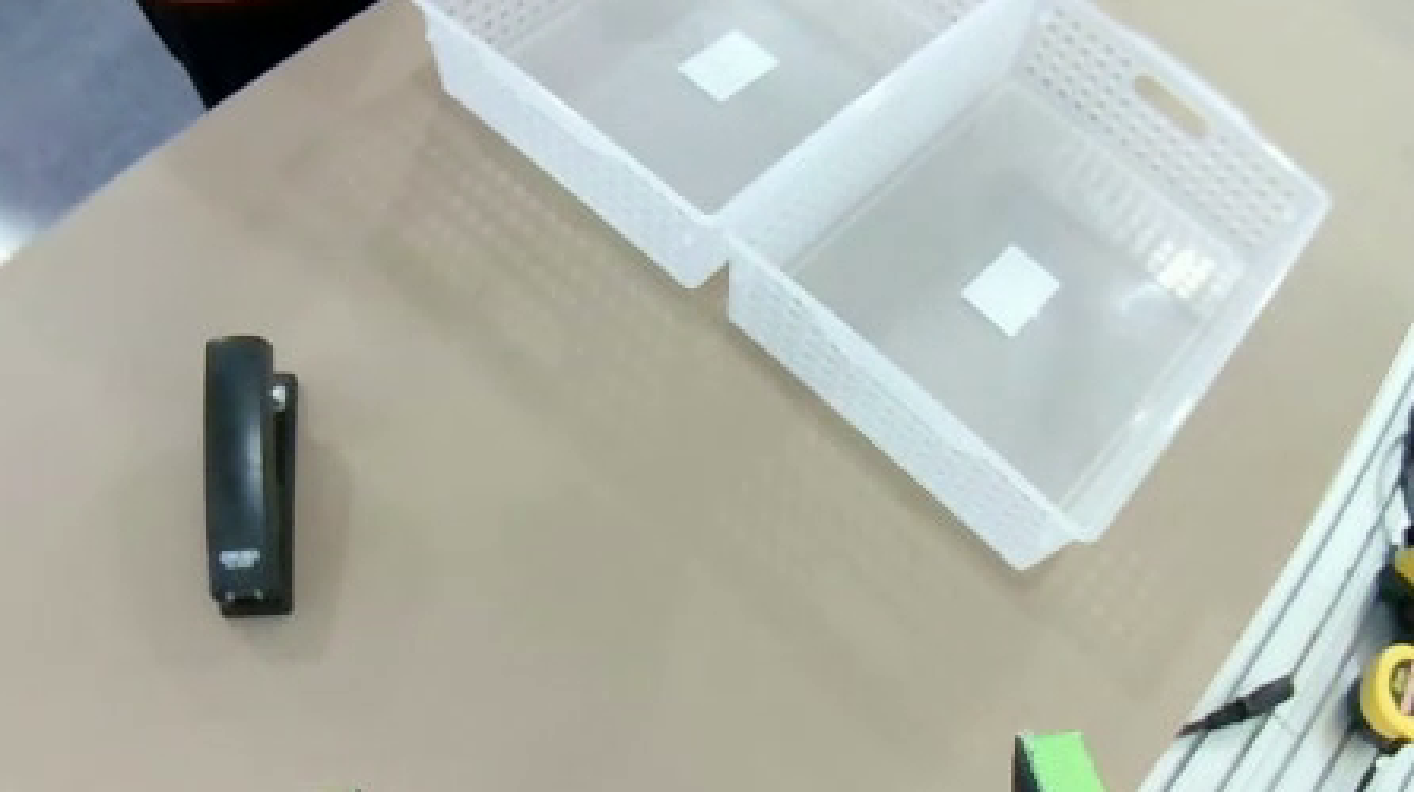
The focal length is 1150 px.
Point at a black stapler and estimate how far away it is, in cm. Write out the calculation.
Location: (245, 400)
Opposite edges: (250, 337), (250, 613)
Apparent size = 613 - 337 = 276 px
Physical size ≈ 11.9 cm
Distance from the camera = focal length × physical size / apparent size = 1150 × 11.9 / 276 = 49.6 cm
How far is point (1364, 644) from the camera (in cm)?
66.2
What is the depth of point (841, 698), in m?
0.494
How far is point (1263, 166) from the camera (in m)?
0.558
